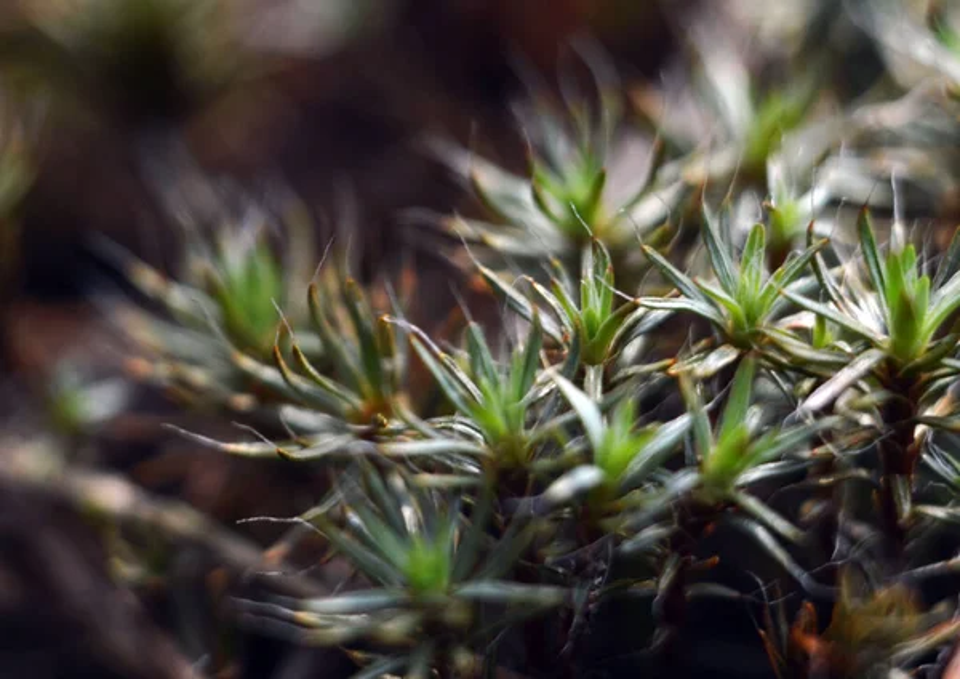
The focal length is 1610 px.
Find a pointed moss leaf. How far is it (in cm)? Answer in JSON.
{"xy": [872, 253], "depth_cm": 6.0}
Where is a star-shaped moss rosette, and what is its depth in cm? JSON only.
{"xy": [565, 188], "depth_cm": 7.0}
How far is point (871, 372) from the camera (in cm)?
5.9
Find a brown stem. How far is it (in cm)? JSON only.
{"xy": [896, 455], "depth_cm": 6.0}
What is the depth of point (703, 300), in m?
0.060
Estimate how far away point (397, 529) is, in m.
0.059
